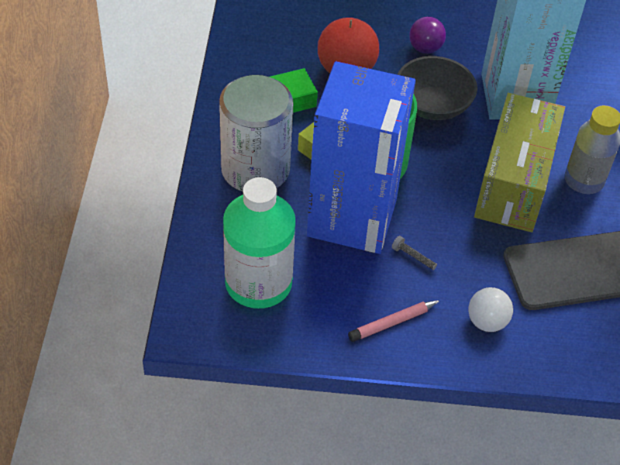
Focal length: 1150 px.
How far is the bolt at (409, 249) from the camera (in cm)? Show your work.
Real size ≈ 5.0 cm
Edges: (393, 241), (436, 264)
Apparent size = √((436 - 393)² + (264 - 241)²) = 49 px
Distance = focal length × real size / apparent size = 1150 × 5.0 / 49 = 117.3 cm
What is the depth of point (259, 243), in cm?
106.1
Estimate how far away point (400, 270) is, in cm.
117.4
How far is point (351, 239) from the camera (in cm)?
118.0
